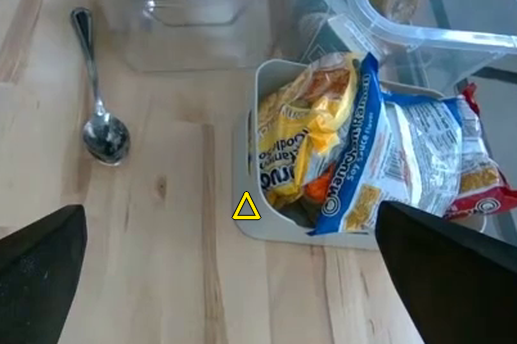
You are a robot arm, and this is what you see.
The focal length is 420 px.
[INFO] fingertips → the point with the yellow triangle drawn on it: 23 cm.
